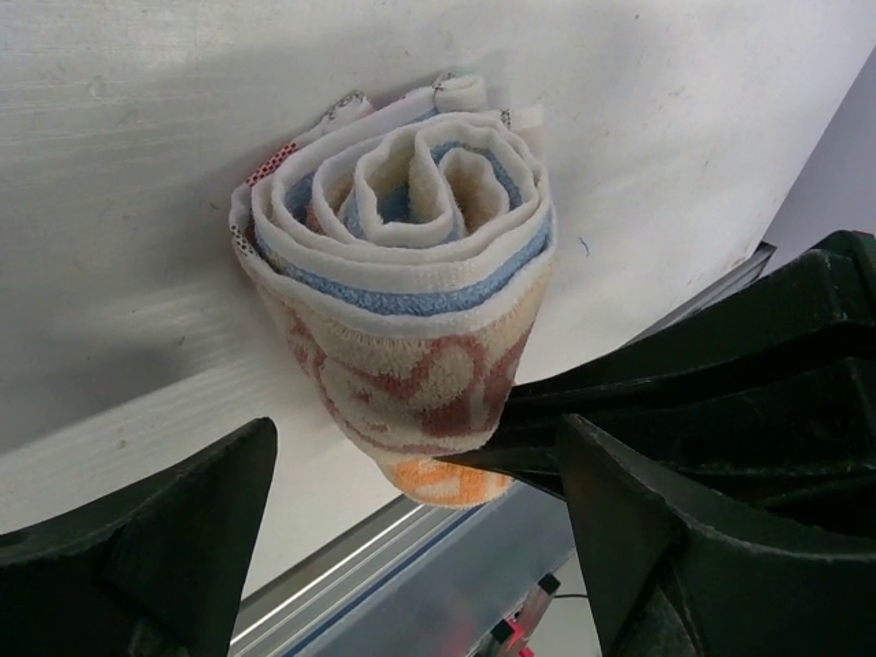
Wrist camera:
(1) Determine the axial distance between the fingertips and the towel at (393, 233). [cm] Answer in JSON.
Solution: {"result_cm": 1.5}
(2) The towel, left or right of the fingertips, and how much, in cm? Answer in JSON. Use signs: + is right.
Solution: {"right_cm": -0.4}
